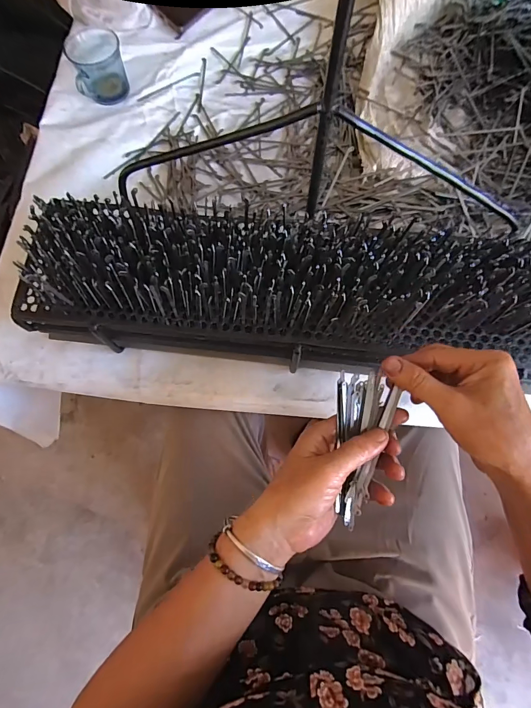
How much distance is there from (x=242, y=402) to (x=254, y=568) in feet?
0.584

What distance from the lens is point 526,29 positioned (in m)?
0.511

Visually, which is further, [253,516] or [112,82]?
[112,82]

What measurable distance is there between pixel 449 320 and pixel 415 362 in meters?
0.106

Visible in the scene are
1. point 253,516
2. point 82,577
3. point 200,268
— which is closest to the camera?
point 253,516

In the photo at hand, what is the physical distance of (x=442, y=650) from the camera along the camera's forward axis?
331 millimetres

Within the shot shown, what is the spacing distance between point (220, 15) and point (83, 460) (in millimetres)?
1049

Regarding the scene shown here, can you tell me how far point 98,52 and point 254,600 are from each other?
0.734m

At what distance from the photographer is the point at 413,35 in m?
0.573

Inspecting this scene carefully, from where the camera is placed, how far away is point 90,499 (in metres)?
0.960

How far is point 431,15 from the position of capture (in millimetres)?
571

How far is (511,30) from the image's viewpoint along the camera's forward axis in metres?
0.520

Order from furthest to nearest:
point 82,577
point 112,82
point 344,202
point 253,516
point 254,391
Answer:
1. point 82,577
2. point 112,82
3. point 344,202
4. point 254,391
5. point 253,516

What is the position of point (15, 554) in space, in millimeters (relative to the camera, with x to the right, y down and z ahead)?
(-641, 514, 908)

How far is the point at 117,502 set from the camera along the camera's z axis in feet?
3.128

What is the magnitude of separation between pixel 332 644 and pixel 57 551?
35.59 inches

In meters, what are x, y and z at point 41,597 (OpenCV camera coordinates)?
(-0.553, 0.599, 0.873)

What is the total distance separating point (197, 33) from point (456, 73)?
16.78 inches

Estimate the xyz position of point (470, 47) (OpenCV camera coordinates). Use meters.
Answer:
(0.320, -0.478, 0.552)

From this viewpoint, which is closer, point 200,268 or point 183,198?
point 200,268

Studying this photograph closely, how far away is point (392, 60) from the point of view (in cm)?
55.6

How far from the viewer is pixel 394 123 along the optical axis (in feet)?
1.690

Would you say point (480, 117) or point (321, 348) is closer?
point (321, 348)
